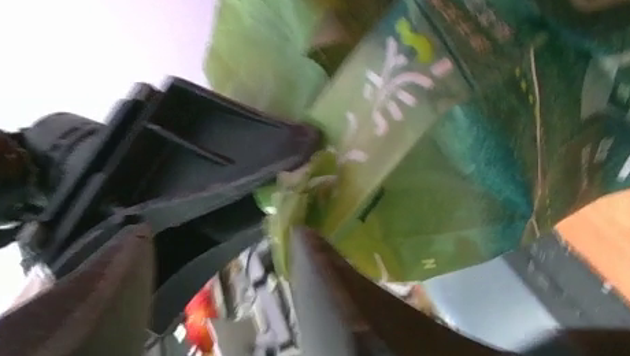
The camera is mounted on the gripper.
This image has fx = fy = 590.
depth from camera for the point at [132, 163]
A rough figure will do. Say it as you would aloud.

twenty-four centimetres

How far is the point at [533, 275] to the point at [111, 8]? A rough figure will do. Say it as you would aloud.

sixty-five centimetres

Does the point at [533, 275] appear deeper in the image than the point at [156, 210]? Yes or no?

yes

